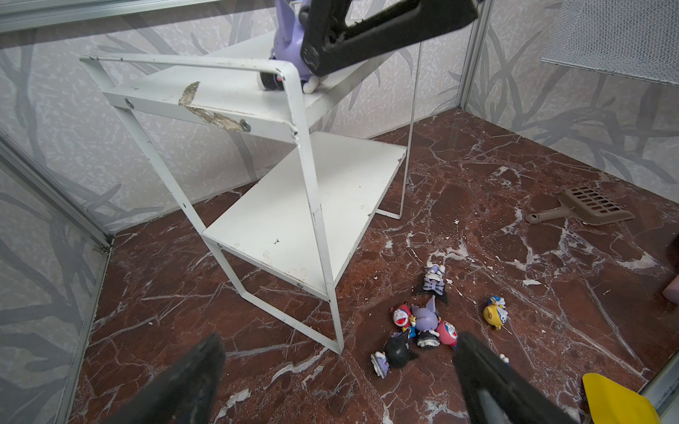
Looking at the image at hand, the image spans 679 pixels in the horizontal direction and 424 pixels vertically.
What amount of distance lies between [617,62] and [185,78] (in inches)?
31.56

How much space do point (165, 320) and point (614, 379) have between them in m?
0.67

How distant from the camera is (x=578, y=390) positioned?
0.30m

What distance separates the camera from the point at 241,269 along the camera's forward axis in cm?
47.4

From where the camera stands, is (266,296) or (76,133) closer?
(266,296)

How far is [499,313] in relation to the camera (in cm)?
34.9

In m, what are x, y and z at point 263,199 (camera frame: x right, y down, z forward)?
(-0.112, -0.017, 0.358)

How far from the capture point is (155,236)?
0.56 metres

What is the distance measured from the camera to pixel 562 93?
2.151ft

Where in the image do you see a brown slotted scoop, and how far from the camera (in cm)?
(588,205), 48.1 cm

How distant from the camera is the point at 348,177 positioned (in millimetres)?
377

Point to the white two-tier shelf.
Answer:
(312, 205)

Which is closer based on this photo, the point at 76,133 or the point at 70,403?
the point at 70,403

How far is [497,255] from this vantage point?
44.5 cm

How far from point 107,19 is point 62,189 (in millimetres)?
346

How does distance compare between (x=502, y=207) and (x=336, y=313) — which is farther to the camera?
(x=502, y=207)

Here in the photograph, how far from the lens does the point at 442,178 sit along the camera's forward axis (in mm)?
611

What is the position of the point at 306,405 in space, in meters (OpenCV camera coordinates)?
(-0.043, 0.243, 0.318)

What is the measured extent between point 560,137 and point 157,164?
0.96 m
